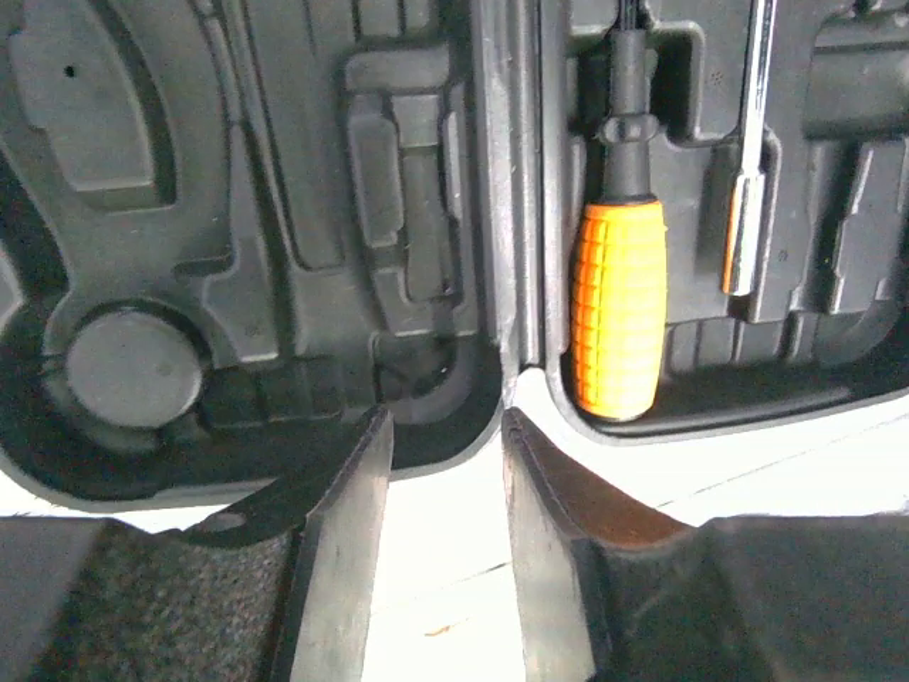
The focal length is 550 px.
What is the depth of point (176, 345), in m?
0.153
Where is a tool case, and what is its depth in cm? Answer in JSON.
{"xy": [289, 216], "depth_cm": 14.7}
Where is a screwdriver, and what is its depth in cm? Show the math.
Position in the image: (619, 269)
Endpoints: (585, 210), (662, 210)
Size in the image = 662 - 585 = 77 px
Real size ~ 2.0 cm
Distance from the camera = focal length * real size / size in the image = 550 * 2.0 / 77 = 14.3 cm
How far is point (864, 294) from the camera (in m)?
0.173
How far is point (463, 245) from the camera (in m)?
0.153
